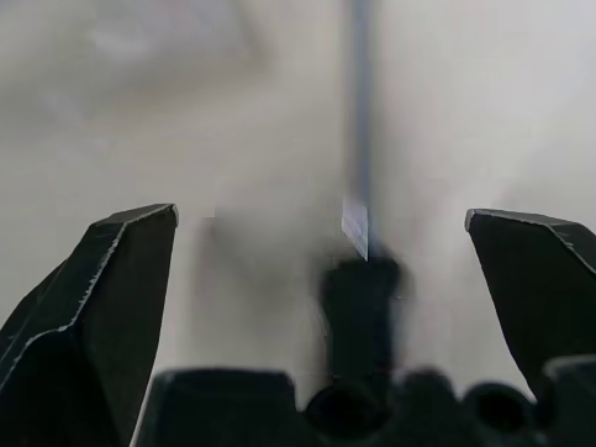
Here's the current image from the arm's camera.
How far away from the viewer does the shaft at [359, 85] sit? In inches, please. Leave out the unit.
5
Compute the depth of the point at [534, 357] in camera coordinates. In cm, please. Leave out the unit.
8
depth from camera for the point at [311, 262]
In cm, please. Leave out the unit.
11
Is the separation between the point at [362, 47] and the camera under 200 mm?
yes
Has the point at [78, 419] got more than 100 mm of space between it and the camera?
no
